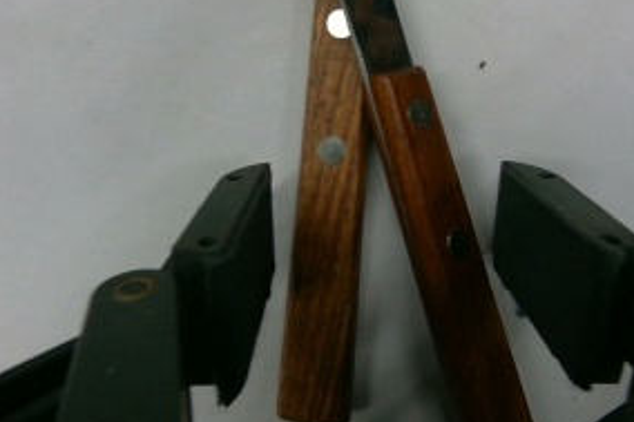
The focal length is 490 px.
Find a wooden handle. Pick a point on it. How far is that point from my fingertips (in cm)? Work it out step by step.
Where the fingertips would meet: at (387, 197), depth ~ 11.4 cm
Wooden handle: at (315, 396), depth ~ 10.8 cm
Ahead = object depth - fingertip depth = 10.8 - 11.4 = -0.6 cm
Right of the fingertips ~ -1.6 cm
Down from the fingertips ~ 4.4 cm
Straight-line distance = sqrt(ahead**2 + right**2 + down**2) = sqrt((-0.6)**2 + (-1.6)**2 + 4.4**2) = 4.7 cm
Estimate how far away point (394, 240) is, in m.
0.11
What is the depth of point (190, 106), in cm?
11.8
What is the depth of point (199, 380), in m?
0.07
